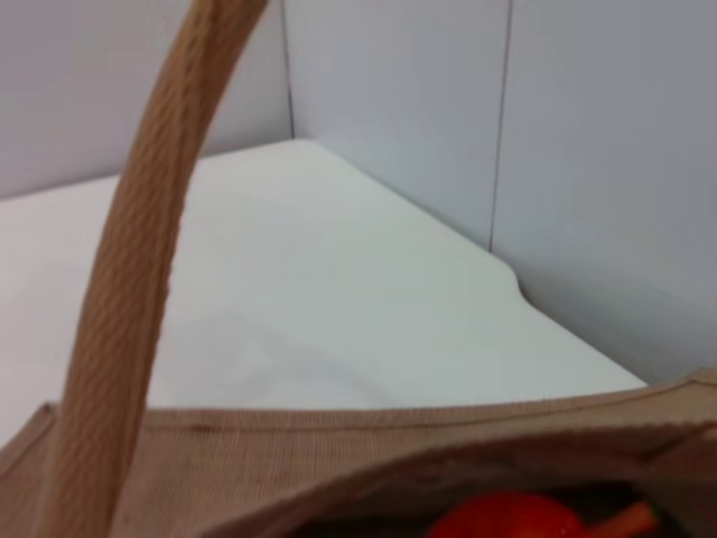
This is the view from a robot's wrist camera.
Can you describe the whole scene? A brown woven bag sits in the foreground, with its handle rising on the left and a shiny red, rounded item partly visible inside next to an orange-red piece. Behind it is an empty white surface with a curved edge. Pale grey-white panels with thin dark seams stand at the back and on the right.
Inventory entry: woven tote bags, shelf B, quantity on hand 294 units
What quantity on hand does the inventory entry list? The entry lists 294 units on hand.
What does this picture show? It shows the top of a brown fabric bag with a strap handle and something red inside, in front of a plain white surface and pale panels.
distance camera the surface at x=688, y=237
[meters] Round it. 0.41
